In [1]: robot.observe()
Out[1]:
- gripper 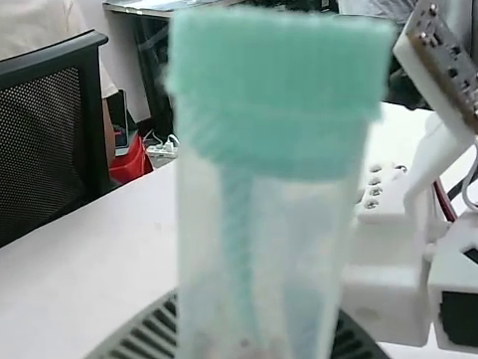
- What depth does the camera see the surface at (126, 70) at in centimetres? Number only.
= 237.3
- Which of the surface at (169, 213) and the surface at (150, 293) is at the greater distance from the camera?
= surface at (169, 213)
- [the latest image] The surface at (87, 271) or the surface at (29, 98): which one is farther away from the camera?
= surface at (29, 98)
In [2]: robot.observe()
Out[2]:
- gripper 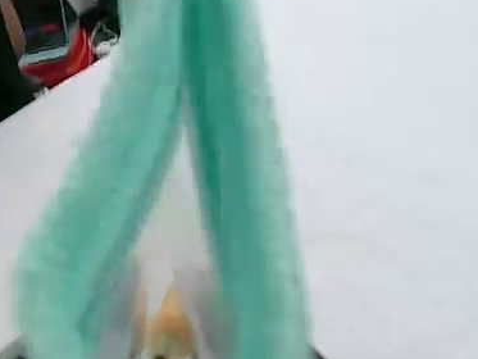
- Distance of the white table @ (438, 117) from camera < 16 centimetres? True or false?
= false
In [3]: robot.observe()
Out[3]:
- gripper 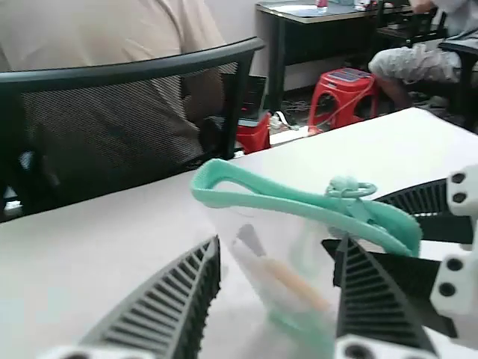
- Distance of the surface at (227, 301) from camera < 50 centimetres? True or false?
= true
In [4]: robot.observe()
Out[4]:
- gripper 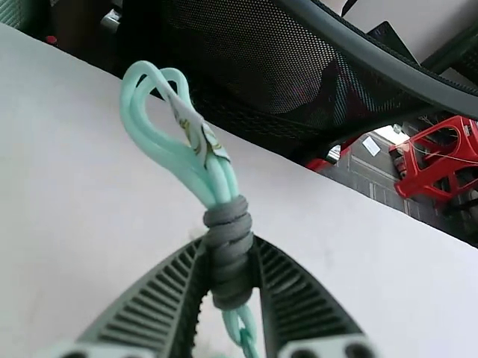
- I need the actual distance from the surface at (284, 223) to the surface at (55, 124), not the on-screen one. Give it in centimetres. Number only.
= 27.9
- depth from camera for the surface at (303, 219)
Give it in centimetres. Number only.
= 42.8
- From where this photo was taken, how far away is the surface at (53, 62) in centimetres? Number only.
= 39.4
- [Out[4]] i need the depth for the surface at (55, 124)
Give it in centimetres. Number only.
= 35.9
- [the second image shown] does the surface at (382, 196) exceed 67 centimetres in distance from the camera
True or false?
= false
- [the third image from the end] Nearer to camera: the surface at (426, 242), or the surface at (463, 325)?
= surface at (463, 325)
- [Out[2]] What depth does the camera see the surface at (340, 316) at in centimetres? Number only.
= 27.3
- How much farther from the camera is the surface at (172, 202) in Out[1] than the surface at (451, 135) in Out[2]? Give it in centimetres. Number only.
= 22.4
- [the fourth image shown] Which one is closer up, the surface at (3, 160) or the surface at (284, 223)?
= surface at (3, 160)
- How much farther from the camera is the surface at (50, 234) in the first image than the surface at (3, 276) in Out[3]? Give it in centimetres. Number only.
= 12.6
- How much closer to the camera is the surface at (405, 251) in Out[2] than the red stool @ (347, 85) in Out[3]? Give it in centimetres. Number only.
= 169.1
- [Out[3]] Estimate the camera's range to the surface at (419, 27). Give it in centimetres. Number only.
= 187.1
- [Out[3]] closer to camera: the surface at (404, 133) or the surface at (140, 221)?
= surface at (140, 221)
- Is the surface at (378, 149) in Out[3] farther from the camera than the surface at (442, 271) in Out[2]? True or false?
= true
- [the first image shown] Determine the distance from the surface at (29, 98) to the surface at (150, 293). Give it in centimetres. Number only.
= 30.6
